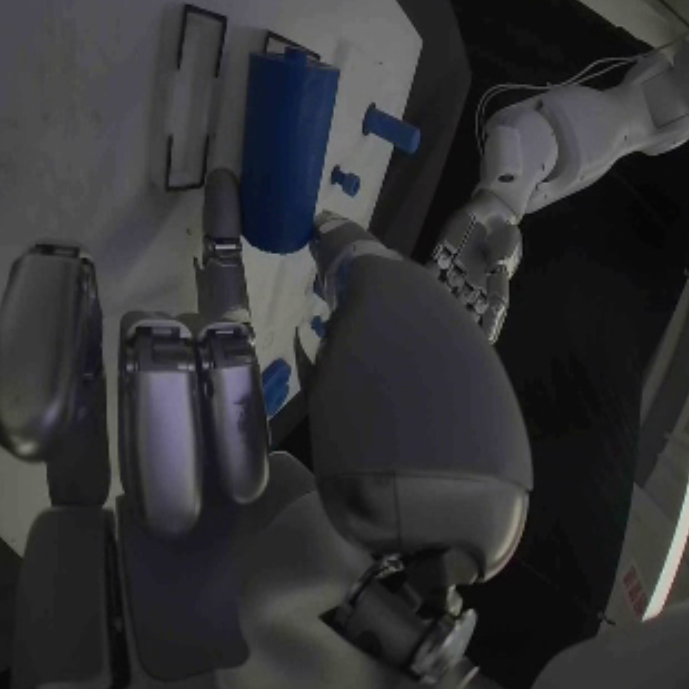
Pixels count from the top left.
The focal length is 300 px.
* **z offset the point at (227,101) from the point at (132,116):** 21 mm.
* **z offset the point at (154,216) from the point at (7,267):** 49 mm.
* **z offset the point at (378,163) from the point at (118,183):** 195 mm.
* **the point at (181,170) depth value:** 93 mm.
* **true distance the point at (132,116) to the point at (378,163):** 245 mm.
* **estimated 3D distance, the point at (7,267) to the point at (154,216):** 63 mm.
